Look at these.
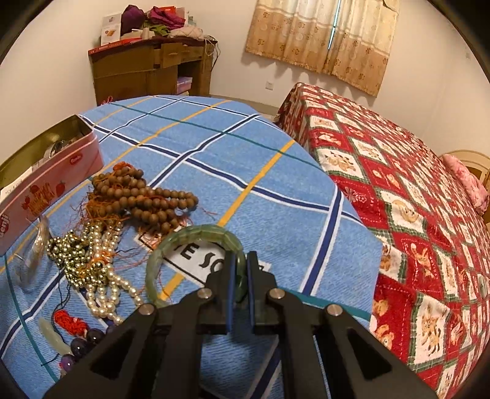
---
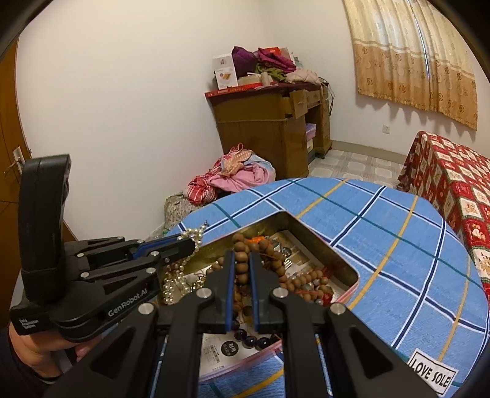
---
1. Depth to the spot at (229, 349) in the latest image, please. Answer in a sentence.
In camera coordinates, the spot at (229, 349) in the latest image has a depth of 15.9 cm.
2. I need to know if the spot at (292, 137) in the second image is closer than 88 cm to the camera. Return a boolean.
false
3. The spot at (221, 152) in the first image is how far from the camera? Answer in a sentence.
The camera is separated from the spot at (221, 152) in the first image by 20.6 cm.
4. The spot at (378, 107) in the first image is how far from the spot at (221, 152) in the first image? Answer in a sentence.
The segment joining the spot at (221, 152) in the first image and the spot at (378, 107) in the first image has a length of 239.6 cm.
